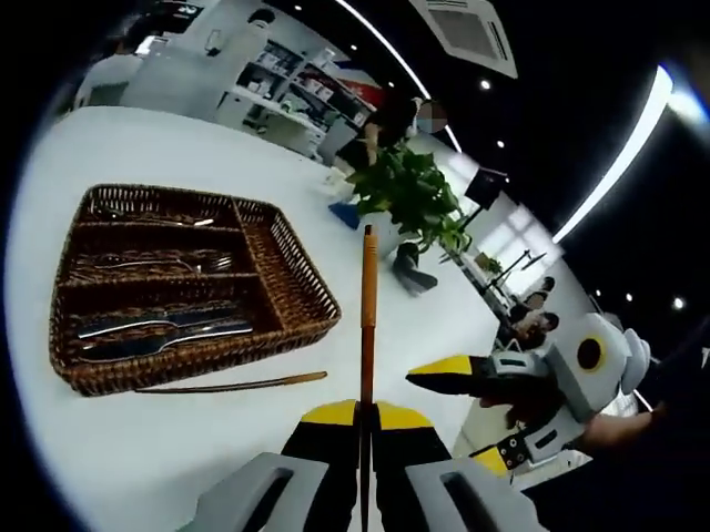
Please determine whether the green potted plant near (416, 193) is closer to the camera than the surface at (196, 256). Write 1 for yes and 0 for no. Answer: 0
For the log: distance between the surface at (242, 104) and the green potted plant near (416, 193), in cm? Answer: 213.1 cm
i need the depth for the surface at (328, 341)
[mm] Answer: 341 mm
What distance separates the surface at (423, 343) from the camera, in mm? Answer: 530 mm
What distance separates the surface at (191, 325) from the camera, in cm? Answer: 19.9 cm
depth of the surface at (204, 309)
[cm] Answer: 22.2 cm
